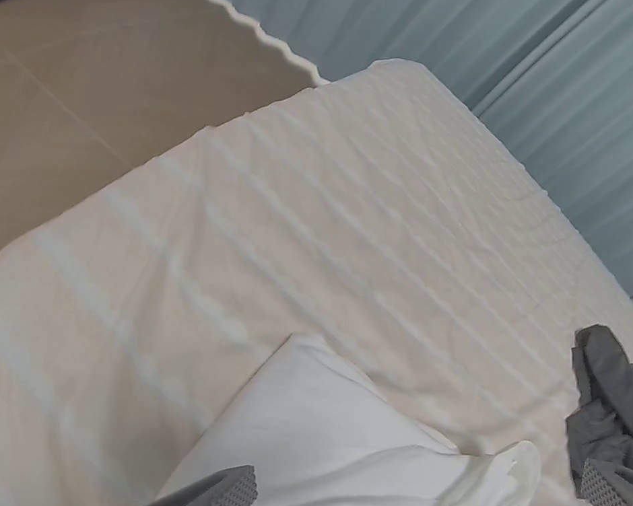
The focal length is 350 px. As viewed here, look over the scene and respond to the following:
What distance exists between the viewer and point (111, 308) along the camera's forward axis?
27.4cm

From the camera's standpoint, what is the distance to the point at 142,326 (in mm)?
278

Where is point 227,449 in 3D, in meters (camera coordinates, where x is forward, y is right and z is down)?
(0.224, -0.068, 0.133)

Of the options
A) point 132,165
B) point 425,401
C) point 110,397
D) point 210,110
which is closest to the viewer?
point 110,397

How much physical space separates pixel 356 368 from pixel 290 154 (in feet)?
1.016

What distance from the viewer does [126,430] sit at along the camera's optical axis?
8.80 inches

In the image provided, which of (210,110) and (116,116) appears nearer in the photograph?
(116,116)

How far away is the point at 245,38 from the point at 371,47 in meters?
0.580

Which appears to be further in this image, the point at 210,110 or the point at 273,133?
the point at 210,110

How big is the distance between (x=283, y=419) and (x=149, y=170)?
297mm

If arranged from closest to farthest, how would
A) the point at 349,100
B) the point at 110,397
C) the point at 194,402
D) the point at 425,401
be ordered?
1. the point at 110,397
2. the point at 194,402
3. the point at 425,401
4. the point at 349,100

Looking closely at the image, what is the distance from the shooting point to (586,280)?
2.794 ft

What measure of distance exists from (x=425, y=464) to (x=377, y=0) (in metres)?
1.642

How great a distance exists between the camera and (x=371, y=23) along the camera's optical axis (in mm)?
1380

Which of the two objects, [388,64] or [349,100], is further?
[388,64]

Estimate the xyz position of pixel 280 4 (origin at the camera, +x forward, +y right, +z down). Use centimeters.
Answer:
(152.5, -22.9, -116.9)

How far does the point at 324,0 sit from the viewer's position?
1420mm

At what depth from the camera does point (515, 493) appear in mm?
255

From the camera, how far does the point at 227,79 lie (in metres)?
1.297

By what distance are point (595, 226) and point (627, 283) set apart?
1.456 ft

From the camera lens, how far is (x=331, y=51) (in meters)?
1.544

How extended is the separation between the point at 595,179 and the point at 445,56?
2.771ft

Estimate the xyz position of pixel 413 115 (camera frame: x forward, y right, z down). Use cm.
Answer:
(78.8, 21.4, -33.2)
